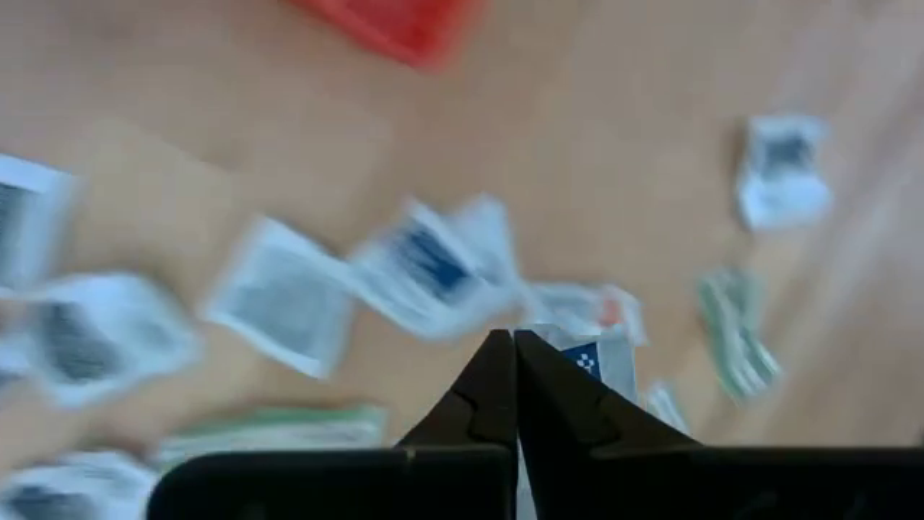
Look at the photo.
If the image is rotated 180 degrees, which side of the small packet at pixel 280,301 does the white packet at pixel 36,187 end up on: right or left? right
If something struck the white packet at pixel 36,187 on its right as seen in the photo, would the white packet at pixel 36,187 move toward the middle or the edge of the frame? the edge
